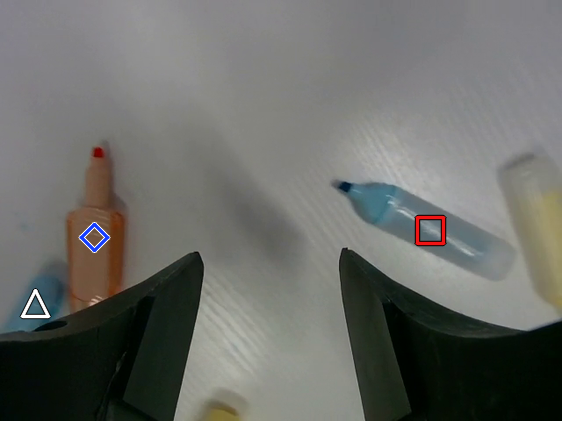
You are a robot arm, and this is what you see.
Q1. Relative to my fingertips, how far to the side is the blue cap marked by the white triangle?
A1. 12.4 cm to the left.

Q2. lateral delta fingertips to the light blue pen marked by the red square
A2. 8.4 cm to the right.

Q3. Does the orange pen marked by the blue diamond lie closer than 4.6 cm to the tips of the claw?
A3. Nope.

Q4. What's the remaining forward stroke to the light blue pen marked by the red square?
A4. About 3.0 cm.

